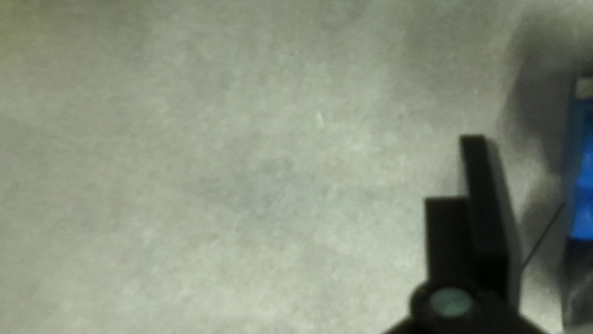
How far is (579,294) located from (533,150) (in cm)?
4.4

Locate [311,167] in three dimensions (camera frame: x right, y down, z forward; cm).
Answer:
(0.5, 0.0, 23.5)

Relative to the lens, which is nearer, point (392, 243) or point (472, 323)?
point (472, 323)

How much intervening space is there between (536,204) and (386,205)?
0.157ft

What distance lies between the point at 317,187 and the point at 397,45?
0.183 ft

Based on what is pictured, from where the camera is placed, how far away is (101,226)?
26.6 centimetres

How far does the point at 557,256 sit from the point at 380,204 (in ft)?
0.20

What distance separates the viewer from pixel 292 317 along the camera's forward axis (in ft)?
0.88

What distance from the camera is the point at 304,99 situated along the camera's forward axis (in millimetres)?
224

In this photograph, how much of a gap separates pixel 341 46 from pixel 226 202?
6.9 cm

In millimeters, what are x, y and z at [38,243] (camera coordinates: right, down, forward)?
(-86, 26, 276)

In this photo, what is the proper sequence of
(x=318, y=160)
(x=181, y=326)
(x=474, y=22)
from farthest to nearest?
(x=181, y=326)
(x=318, y=160)
(x=474, y=22)

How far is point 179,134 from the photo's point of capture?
240mm

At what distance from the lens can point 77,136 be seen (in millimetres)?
249

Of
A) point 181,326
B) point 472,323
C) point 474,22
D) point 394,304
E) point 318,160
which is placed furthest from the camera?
point 181,326

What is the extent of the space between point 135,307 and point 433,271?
18.6cm

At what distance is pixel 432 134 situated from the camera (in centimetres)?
21.9

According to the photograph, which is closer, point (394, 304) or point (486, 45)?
point (486, 45)

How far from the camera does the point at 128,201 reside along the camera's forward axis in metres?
0.26

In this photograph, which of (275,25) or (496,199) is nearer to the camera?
(496,199)

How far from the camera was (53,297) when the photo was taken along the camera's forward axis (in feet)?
0.94

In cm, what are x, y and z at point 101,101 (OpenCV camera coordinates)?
(-5.8, -2.0, 24.1)

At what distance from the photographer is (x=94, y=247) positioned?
0.27 meters
